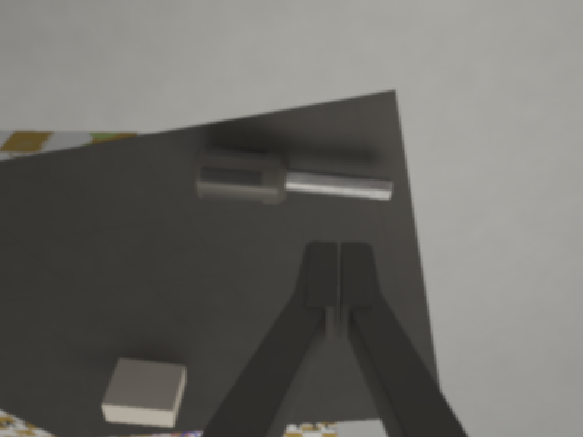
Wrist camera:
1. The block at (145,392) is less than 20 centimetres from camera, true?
Nope
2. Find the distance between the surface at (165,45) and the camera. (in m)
1.191 metres
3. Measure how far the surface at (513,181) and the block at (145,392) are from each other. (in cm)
135.8 centimetres
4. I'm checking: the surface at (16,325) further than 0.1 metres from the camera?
Yep
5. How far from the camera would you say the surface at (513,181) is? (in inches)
55.2 inches
